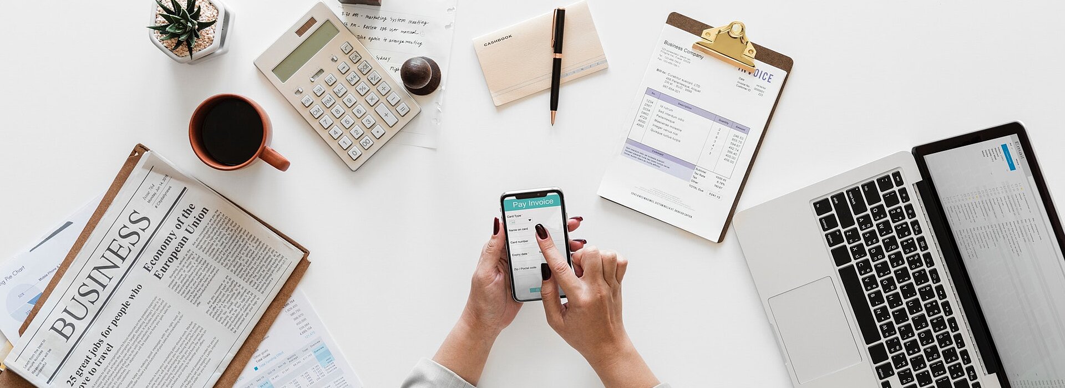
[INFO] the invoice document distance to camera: 87.1 centimetres
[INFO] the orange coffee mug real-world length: 12.6 centimetres
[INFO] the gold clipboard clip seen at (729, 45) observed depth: 86.3 centimetres
